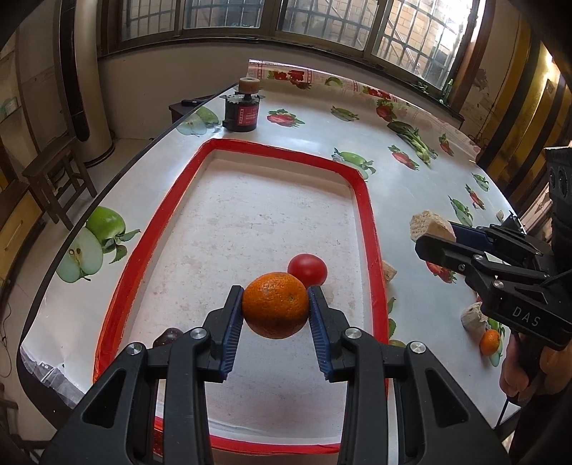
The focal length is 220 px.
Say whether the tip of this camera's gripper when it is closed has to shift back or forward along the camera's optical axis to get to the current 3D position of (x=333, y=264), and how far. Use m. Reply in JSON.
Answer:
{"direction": "forward", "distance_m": 0.076}

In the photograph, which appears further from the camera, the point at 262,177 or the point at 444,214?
the point at 444,214

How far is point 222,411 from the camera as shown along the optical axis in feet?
0.378

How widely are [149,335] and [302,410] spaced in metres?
0.129

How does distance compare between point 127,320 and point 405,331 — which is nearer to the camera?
point 127,320

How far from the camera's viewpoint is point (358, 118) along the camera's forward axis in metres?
0.488

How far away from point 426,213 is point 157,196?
25.9 centimetres

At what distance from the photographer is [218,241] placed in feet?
0.659

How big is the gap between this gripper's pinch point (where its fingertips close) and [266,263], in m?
0.066

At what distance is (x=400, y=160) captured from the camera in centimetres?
38.1

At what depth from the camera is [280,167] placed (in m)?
0.280

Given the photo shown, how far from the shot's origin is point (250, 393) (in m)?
0.128

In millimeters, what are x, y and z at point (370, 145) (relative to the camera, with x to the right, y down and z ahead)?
(194, -180, 391)

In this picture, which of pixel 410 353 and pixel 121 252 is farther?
pixel 121 252

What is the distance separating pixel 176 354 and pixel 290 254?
151 millimetres

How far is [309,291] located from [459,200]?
468 mm

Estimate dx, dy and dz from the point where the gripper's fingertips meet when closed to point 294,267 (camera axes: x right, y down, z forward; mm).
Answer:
(16, -9, 41)

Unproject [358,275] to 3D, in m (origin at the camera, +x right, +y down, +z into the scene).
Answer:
(0.082, 0.040, 0.203)

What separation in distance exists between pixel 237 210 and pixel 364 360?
191 mm

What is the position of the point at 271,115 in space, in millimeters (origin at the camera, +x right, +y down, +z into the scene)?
(-7, -239, 397)

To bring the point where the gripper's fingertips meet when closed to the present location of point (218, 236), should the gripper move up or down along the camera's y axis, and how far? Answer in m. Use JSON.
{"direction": "up", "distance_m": 0.033}

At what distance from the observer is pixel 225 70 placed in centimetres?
107.9

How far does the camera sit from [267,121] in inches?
14.88

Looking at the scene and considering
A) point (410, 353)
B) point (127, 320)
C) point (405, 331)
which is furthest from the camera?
point (405, 331)

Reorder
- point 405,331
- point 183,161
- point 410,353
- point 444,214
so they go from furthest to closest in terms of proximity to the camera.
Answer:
point 444,214
point 183,161
point 405,331
point 410,353

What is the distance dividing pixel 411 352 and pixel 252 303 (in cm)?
7.4

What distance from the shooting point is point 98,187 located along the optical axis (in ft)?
3.854
